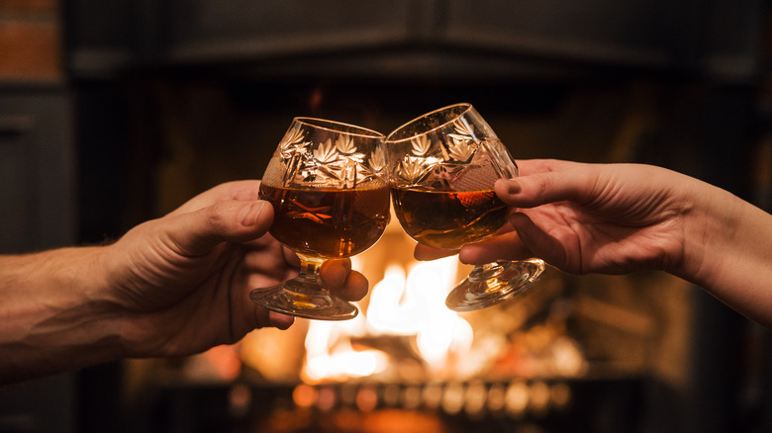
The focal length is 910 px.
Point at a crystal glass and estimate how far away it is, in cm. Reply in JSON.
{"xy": [457, 197], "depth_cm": 51.1}
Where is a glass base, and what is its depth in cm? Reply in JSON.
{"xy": [304, 302], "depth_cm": 52.8}
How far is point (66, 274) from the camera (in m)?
0.585
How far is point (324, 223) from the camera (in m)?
0.499
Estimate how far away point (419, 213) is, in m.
0.520
